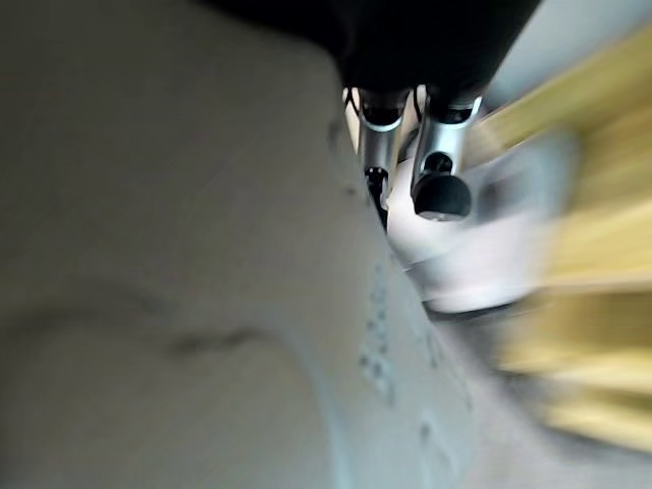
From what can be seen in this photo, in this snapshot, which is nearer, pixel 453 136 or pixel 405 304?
pixel 405 304

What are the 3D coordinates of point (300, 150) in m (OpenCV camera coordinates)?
(-0.002, -0.020, 0.058)

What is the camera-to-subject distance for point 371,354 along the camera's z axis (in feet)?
0.21

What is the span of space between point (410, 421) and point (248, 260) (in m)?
0.04

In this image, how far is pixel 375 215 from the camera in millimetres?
74

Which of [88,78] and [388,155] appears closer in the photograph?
[88,78]

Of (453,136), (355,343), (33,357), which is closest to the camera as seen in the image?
(33,357)

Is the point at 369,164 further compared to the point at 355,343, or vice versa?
the point at 369,164

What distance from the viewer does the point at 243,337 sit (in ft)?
0.15

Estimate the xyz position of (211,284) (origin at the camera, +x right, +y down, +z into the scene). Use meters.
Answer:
(-0.014, 0.003, 0.046)

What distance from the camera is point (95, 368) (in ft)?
0.12

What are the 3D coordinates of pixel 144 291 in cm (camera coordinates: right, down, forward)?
(-2.1, 0.4, 4.1)

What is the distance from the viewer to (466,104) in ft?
0.29

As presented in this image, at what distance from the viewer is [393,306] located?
73 mm

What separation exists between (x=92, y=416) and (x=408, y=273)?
408mm

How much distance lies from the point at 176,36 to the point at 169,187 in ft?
0.06

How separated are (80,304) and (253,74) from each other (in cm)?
4.0

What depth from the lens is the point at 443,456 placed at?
2.55 inches

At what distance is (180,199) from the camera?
0.04m

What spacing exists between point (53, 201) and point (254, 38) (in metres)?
0.03

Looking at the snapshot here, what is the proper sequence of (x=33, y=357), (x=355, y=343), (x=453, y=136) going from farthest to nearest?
(x=453, y=136)
(x=355, y=343)
(x=33, y=357)

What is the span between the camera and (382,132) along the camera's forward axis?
0.12 meters

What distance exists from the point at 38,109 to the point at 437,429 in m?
0.08
